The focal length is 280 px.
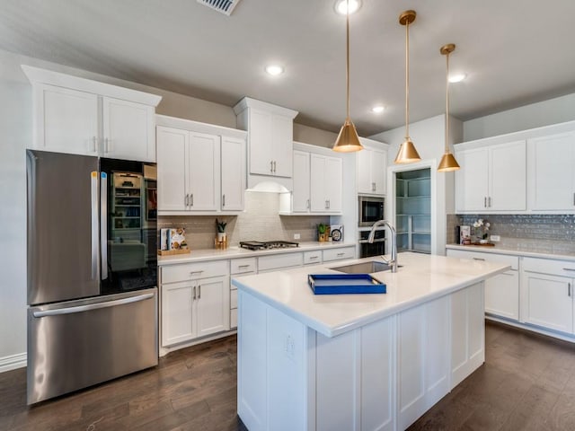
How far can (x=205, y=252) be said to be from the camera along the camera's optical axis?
10.4 ft

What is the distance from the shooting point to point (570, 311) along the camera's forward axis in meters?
2.95

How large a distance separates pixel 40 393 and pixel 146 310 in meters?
0.84

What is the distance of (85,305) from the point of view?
2.16m

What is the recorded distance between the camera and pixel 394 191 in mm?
4617

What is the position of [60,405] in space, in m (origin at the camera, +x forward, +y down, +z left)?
(2.02, 1.39, 1.66)

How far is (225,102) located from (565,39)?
3.32 metres

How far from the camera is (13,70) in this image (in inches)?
96.8

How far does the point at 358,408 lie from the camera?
147 centimetres

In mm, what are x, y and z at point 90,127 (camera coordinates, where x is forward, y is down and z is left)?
(2395, -768, 1712)

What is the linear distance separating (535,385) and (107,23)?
4.40 meters

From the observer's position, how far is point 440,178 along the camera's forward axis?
397 centimetres

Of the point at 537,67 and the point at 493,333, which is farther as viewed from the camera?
the point at 493,333

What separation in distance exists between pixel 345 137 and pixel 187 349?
2566mm

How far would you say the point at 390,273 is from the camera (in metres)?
2.14

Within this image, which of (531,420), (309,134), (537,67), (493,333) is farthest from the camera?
(309,134)

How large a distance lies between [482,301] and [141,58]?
3.78 m

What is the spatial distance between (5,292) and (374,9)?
3767mm

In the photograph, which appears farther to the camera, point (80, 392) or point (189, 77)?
point (189, 77)

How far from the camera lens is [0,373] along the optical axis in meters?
2.38

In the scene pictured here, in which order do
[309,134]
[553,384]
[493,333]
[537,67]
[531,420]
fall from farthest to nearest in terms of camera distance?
[309,134]
[493,333]
[537,67]
[553,384]
[531,420]

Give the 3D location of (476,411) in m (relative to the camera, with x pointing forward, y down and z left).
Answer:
(1.94, 1.38, -1.33)

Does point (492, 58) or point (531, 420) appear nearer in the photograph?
point (531, 420)
